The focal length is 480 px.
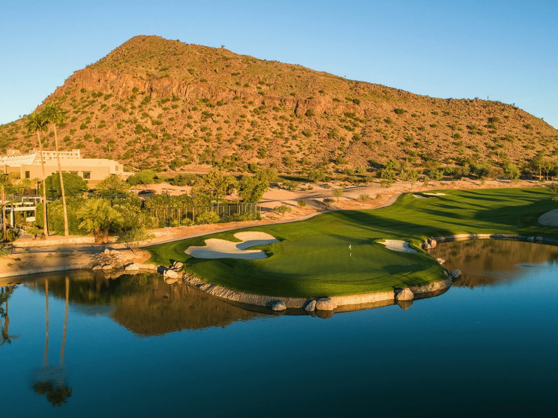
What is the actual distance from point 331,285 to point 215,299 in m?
7.61

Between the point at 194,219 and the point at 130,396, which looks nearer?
the point at 130,396

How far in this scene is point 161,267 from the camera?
1521 inches

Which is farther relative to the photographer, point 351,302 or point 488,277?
point 488,277

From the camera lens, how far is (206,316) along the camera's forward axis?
27833 mm

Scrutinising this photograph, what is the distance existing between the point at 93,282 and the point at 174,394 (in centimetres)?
1900

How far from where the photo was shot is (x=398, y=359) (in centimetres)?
2208

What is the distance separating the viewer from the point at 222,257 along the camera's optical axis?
39.8 metres

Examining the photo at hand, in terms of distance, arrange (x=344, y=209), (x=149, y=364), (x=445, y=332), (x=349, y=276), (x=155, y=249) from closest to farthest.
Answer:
(x=149, y=364), (x=445, y=332), (x=349, y=276), (x=155, y=249), (x=344, y=209)

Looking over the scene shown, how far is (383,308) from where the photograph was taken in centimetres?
2960

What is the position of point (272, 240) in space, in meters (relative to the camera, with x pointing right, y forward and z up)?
(-0.70, 49.28, -3.20)

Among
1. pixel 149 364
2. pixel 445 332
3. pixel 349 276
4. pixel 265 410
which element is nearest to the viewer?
pixel 265 410

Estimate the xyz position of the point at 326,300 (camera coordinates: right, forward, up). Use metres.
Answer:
(2.85, 28.88, -5.51)

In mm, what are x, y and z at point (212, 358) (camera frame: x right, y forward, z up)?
(-3083, 22106, -6875)

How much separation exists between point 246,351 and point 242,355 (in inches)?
14.5

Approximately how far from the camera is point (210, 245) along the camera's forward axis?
4527cm

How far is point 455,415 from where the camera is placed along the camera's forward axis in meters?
17.3

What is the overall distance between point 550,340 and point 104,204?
37.6 m

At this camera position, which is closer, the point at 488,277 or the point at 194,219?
the point at 488,277

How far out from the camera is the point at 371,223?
6173cm

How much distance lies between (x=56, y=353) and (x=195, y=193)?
40.9 m

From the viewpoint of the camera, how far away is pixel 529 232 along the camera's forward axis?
188ft

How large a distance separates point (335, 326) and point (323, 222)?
35147 mm
